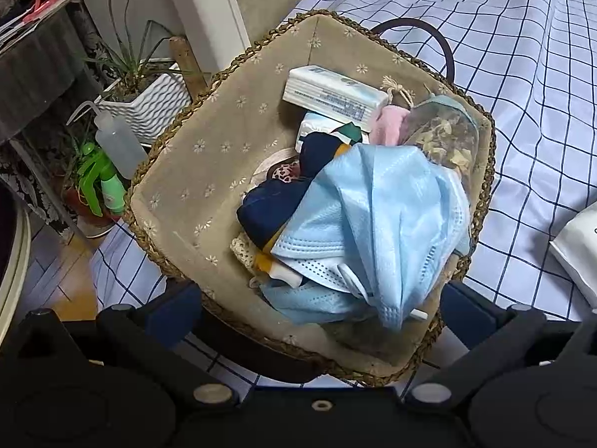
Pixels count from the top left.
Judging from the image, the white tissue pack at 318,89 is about 7 cm long.
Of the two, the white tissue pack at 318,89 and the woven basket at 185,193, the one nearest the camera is the woven basket.
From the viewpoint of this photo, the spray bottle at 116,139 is 53 cm away.
